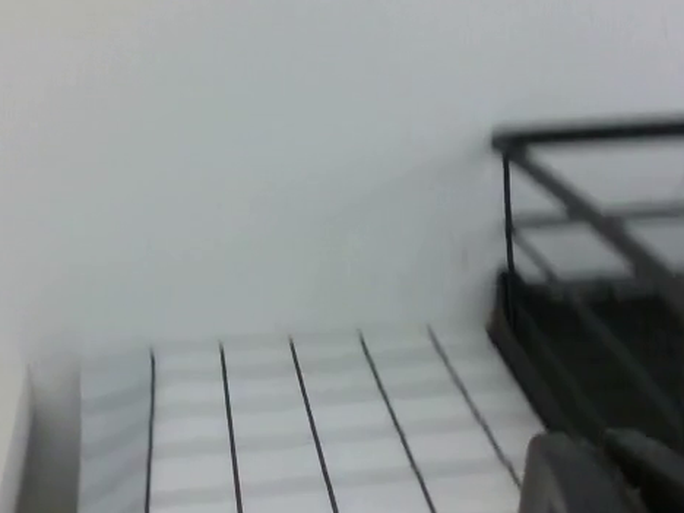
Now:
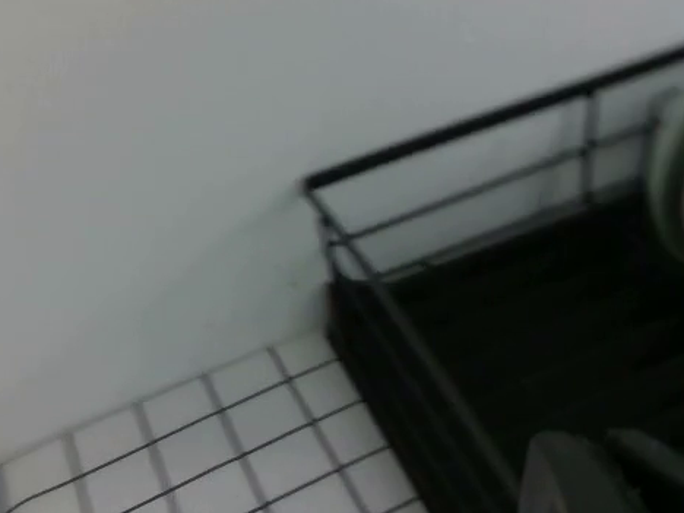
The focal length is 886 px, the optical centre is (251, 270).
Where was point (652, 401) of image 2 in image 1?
out of view
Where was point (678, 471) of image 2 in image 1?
on the gripper
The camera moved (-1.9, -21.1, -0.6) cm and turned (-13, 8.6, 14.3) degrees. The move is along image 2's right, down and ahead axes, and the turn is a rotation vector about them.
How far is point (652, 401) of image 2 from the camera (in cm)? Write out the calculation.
In image 1: out of view, so can't triangulate
Estimated depth ~ 57.0 cm
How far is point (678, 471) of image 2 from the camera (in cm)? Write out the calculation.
In image 1: it moves with the camera, so can't triangulate
Estimated depth ~ 10.0 cm
